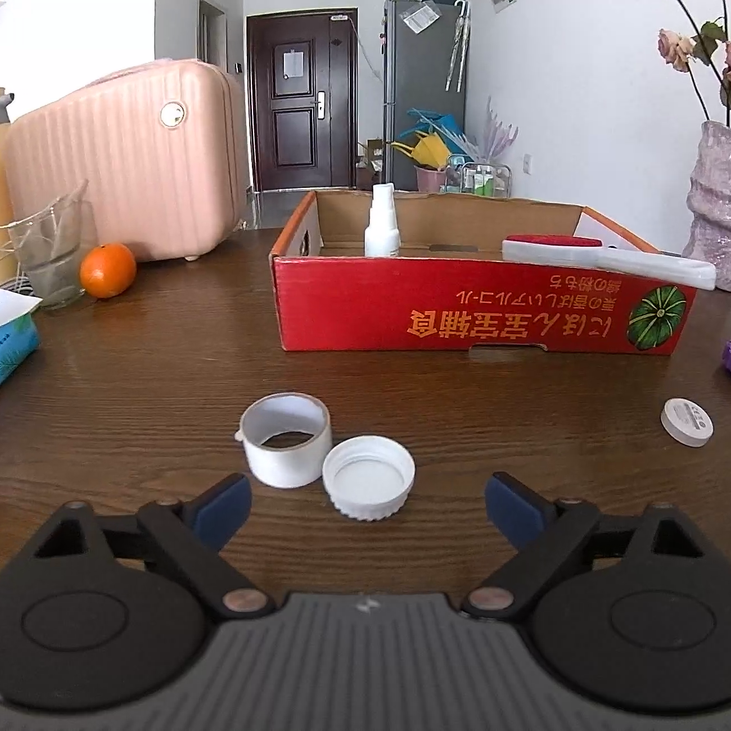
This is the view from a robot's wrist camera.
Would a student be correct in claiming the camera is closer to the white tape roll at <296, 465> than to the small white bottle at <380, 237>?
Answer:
Yes
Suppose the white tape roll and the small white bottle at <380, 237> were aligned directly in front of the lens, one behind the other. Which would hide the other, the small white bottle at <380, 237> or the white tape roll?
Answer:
The white tape roll
